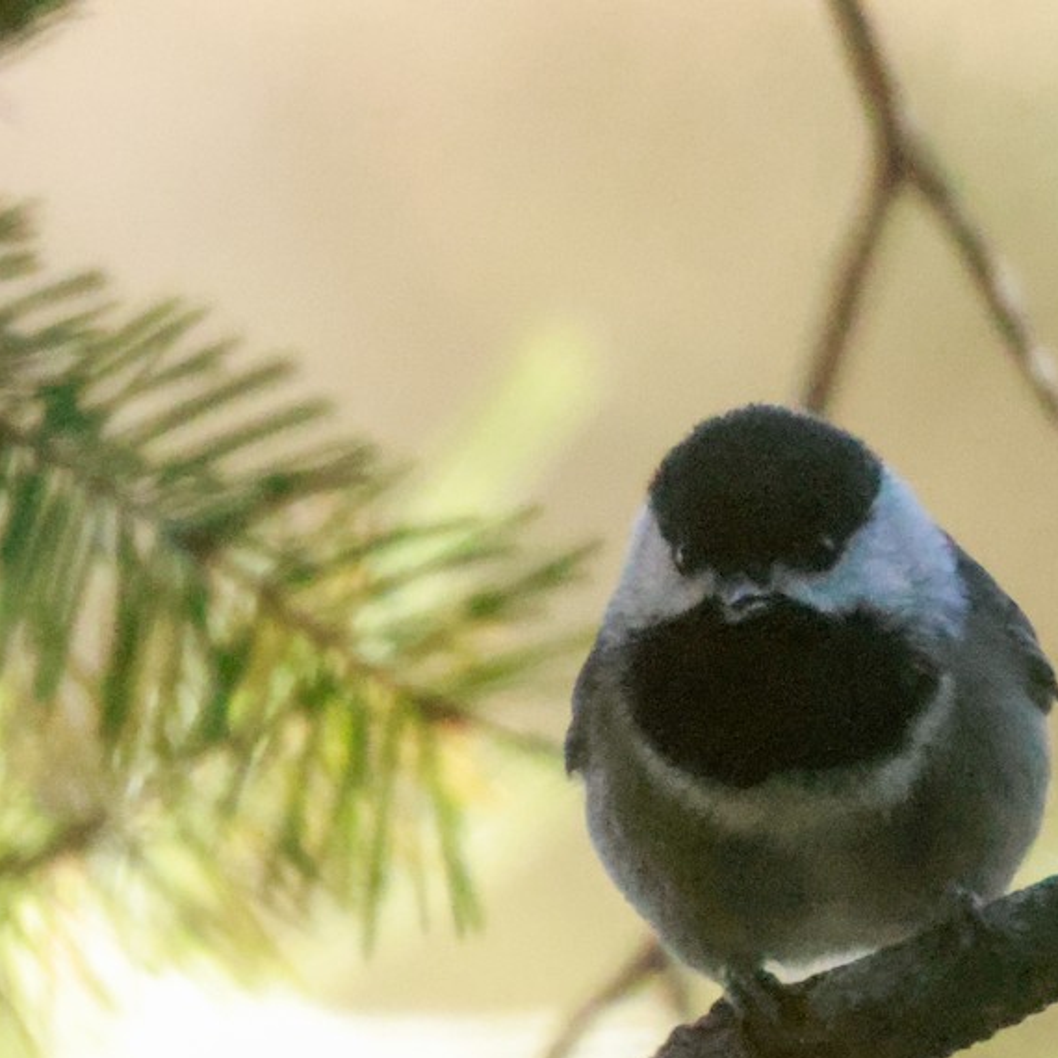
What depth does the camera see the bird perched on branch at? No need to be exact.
Around 400 mm

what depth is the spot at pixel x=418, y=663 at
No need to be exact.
Around 350 mm

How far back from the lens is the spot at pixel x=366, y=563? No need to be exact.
Around 351 mm

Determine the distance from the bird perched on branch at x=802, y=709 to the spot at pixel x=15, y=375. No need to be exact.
Around 109 mm

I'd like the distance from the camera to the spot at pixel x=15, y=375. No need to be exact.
Around 330 mm

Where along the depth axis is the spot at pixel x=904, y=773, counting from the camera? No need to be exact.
Around 402 mm

